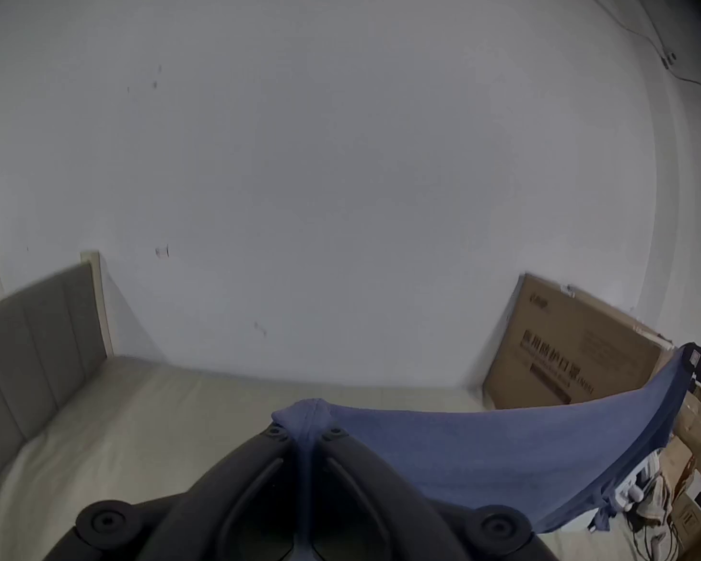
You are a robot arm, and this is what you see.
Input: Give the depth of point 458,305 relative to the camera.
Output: 92.1 centimetres
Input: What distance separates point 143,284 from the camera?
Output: 71.0 centimetres
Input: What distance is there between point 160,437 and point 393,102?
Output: 111.0 centimetres
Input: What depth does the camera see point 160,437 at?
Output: 47.7 centimetres
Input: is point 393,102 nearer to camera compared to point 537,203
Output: yes
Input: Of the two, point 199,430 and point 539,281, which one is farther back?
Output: point 539,281
